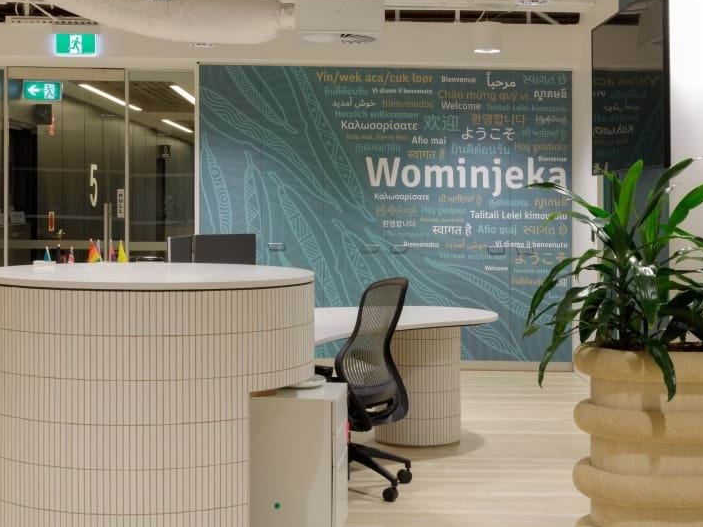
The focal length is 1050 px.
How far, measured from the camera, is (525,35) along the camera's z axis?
29.2ft

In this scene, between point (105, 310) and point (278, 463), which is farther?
point (278, 463)

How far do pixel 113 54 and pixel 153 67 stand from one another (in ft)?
1.63

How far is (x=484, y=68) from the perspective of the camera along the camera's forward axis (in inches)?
354

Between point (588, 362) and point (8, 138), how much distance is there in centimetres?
745

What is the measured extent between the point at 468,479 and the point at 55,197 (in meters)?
5.72

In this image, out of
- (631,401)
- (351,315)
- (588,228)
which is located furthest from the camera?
(588,228)

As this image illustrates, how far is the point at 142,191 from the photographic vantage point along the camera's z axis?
9.49 metres

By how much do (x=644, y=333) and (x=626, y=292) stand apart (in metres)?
0.15

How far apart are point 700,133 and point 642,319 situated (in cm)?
117

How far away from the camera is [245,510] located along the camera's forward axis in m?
3.54

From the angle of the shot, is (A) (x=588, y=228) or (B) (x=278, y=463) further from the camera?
(A) (x=588, y=228)

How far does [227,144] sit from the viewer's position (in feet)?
29.4

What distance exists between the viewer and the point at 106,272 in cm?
389

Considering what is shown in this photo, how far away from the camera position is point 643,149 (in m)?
4.34

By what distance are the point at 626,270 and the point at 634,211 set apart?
129 cm

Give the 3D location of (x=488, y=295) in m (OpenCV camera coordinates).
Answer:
(1.18, 0.28, 9.07)

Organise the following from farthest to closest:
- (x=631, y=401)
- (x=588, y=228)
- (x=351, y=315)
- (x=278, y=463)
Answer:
1. (x=588, y=228)
2. (x=351, y=315)
3. (x=278, y=463)
4. (x=631, y=401)

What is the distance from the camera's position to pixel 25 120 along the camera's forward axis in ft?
31.4

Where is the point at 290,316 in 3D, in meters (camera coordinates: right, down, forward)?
(-0.21, 0.18, 3.65)

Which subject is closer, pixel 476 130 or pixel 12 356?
pixel 12 356

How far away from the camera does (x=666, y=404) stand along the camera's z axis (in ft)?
10.9

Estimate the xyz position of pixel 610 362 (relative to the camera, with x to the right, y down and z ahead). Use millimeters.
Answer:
(811, 310, 3290)
